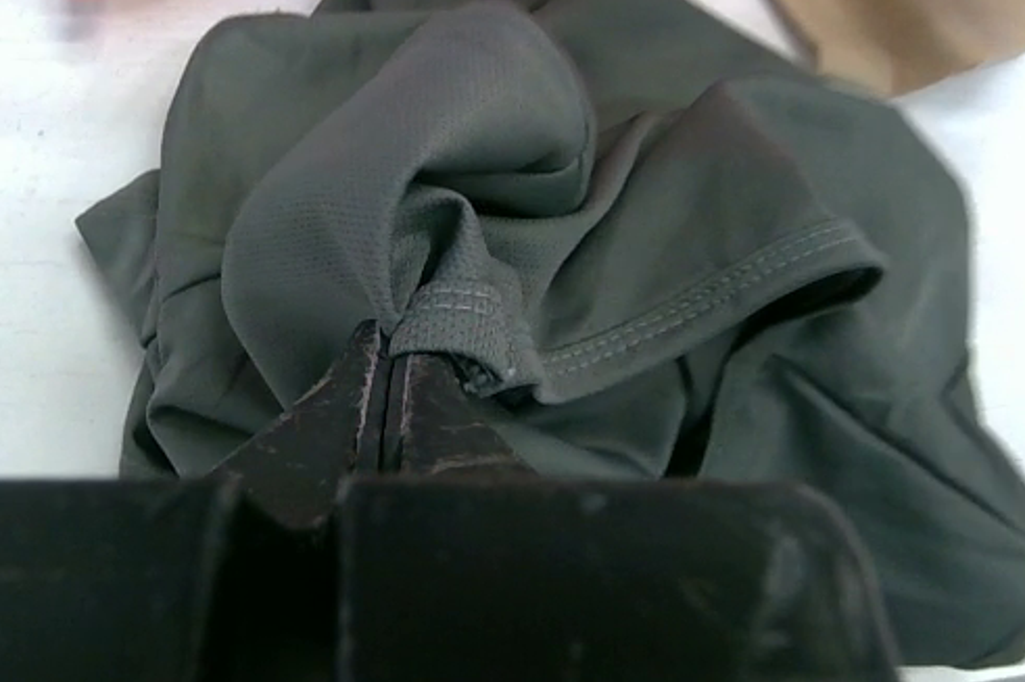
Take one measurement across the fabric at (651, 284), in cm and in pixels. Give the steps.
Actual size ≈ 25.3 cm
Opposite edges: (162, 165), (967, 362)
Size in pixels = sqrt((967 - 162)^2 + (362 - 165)^2) = 829 px
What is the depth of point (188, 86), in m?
0.23
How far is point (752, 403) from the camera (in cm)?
23.1
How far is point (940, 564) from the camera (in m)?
0.23
